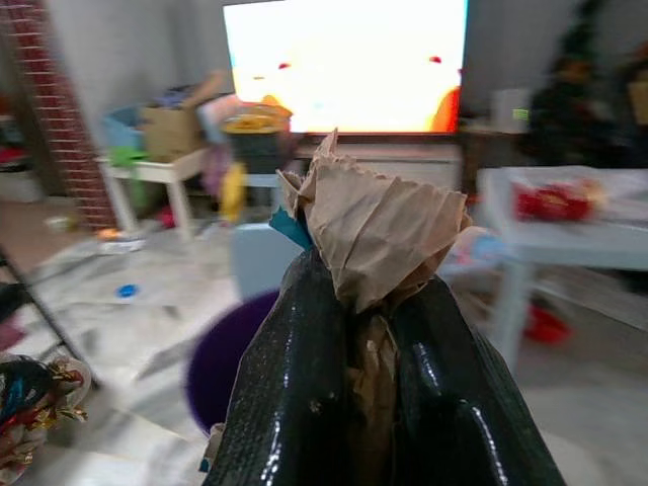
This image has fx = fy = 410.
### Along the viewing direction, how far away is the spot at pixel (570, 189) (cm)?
Close to 97.1 centimetres.

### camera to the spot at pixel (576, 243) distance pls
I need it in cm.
It's roughly 90.6 centimetres from the lens.

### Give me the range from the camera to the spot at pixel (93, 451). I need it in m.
Looks like 1.053 metres.

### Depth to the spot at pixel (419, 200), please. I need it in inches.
About 2.7 inches.

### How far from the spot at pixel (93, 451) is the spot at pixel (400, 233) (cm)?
About 127.6 centimetres.

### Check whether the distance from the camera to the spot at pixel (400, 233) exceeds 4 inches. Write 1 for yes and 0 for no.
0

